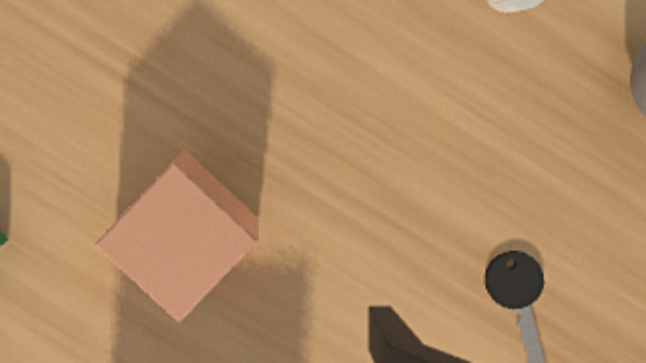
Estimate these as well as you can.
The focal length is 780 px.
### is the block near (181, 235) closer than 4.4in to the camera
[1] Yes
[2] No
2

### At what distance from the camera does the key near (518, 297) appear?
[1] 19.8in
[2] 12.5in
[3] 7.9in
2

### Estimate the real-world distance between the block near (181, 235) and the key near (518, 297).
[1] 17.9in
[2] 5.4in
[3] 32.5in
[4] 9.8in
2

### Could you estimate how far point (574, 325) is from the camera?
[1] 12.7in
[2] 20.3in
1

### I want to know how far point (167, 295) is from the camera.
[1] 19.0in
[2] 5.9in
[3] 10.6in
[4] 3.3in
3

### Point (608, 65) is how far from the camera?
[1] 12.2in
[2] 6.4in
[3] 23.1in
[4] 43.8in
1

